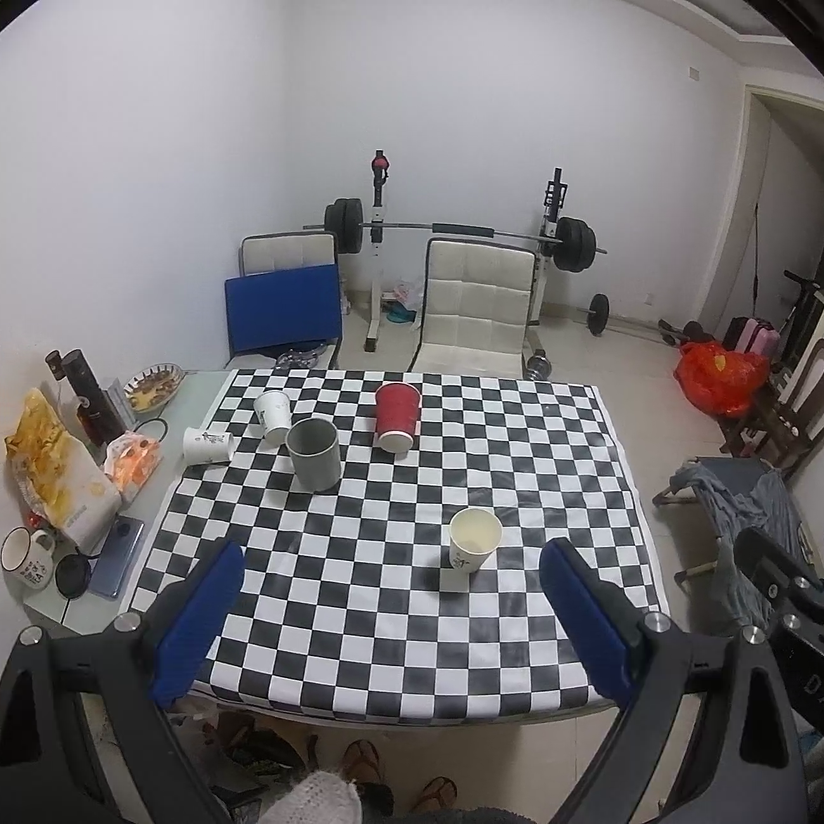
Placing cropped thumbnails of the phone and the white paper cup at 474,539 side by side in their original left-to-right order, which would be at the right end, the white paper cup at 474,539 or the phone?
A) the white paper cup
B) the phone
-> A)
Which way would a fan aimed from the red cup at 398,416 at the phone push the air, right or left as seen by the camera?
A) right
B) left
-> B)
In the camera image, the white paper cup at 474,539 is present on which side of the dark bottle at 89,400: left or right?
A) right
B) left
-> A)
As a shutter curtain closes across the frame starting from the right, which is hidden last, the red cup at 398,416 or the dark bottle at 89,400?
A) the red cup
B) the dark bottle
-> B)
